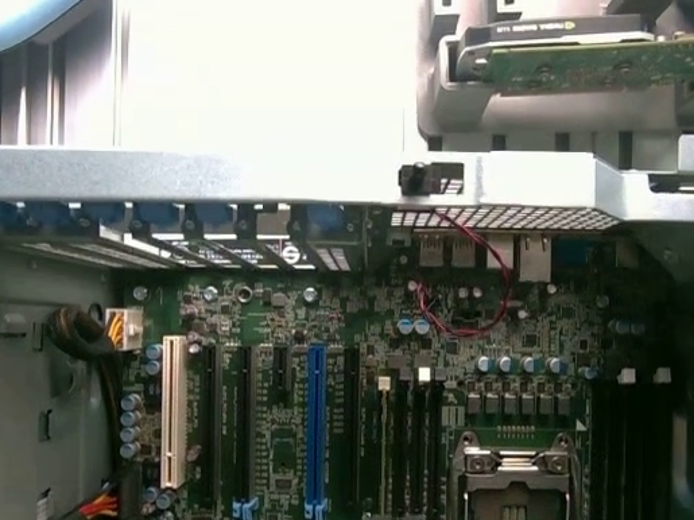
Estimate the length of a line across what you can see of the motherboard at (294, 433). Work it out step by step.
Actual size ≈ 27.2 cm
Edges: (122, 446), (589, 411)
Size in the image = √((589 − 122)² + (446 − 411)²) = 468 px
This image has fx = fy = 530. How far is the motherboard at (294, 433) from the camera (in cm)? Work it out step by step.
Depth = focal length × actual size ÷ size in the image = 530 × 27.2 ÷ 468 = 30.8 cm
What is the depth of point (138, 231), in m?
0.204
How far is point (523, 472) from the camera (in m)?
0.303
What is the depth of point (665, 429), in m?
0.309
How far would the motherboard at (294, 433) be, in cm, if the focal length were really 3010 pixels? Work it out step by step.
Depth = focal length × actual size ÷ size in the image = 3010 × 27.2 ÷ 468 = 174.9 cm
